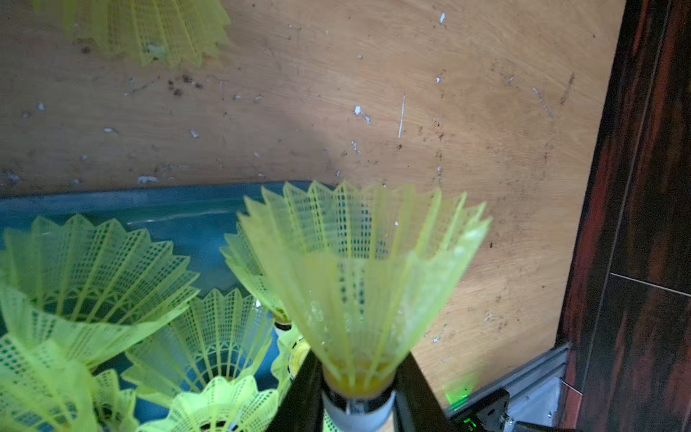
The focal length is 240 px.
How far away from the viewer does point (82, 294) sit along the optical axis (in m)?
0.12

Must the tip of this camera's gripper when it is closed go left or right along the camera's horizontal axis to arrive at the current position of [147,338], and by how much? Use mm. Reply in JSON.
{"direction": "left", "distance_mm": 106}

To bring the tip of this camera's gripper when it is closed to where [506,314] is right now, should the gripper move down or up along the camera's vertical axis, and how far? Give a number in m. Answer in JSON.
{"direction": "down", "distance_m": 0.076}

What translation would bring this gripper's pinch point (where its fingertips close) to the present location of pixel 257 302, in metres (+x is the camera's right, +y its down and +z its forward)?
(-0.059, 0.000, 0.057)

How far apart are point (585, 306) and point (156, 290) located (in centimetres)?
62.8

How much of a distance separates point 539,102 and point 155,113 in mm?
375

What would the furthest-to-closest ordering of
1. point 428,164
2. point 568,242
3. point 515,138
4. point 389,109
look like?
point 568,242 > point 515,138 > point 428,164 > point 389,109

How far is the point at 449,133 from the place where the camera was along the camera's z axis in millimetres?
229

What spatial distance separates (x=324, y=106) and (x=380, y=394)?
0.16m

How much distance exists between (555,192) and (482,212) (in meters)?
0.17

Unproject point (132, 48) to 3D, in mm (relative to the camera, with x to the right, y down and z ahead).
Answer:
(-107, -77, 118)

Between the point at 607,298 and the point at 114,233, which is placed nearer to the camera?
the point at 114,233

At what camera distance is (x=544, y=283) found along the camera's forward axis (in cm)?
38.0

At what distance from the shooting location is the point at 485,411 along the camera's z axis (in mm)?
336

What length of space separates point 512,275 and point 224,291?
1.139 ft

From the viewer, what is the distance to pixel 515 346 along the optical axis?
0.37 meters

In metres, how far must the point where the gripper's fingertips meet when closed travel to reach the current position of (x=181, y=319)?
0.11

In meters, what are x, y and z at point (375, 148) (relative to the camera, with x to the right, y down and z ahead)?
(0.019, -0.052, 0.193)

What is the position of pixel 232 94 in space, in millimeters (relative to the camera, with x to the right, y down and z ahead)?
(-69, -67, 141)

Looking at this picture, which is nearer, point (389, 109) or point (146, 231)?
point (146, 231)

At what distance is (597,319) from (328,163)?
55.9 centimetres

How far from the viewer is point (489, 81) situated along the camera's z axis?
0.793 feet

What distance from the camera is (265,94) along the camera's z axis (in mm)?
149

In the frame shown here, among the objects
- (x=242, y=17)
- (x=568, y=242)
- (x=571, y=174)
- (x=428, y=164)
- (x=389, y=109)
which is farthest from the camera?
(x=568, y=242)

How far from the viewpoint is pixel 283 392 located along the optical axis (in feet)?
0.47

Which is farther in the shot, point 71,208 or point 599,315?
point 599,315

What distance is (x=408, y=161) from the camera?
0.21 meters
